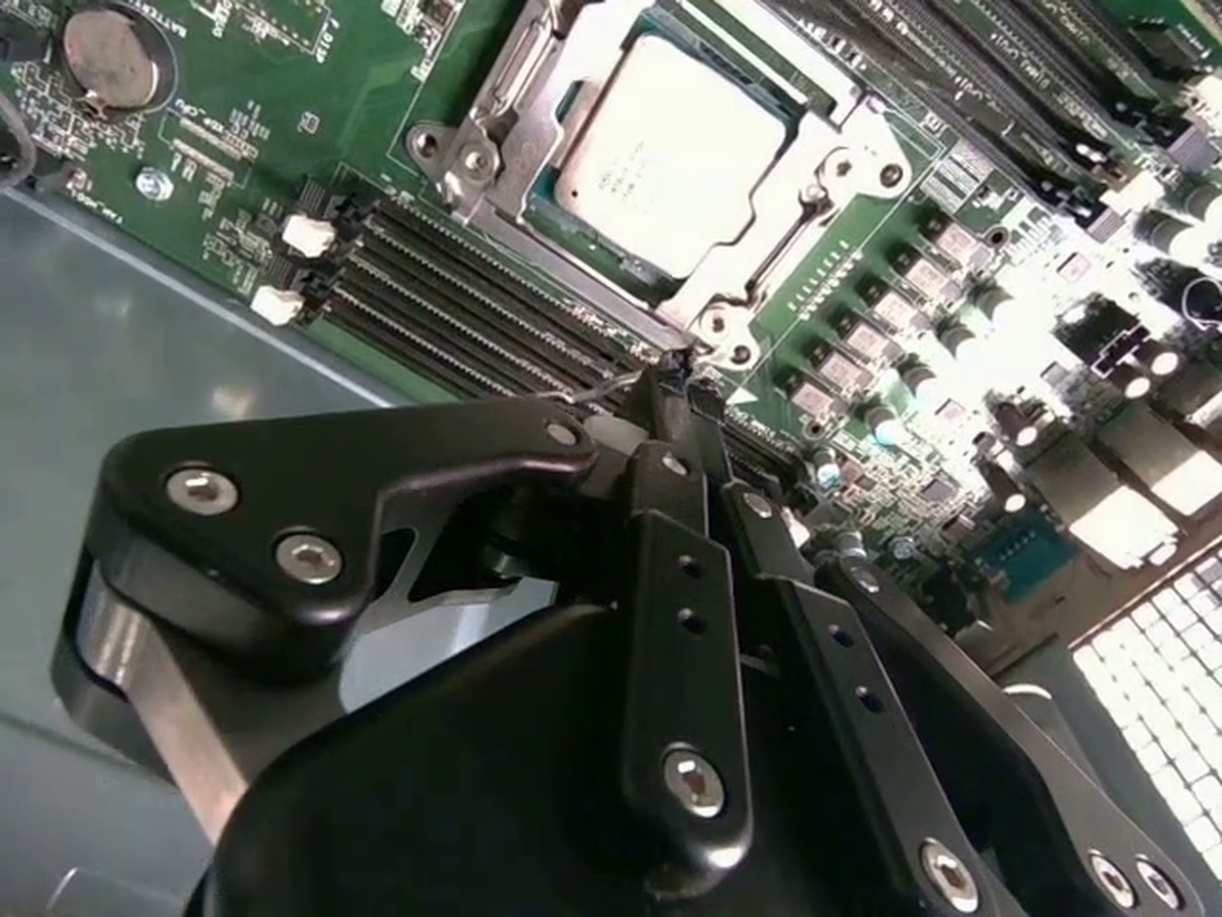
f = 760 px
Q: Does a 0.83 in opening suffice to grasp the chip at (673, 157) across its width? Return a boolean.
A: False
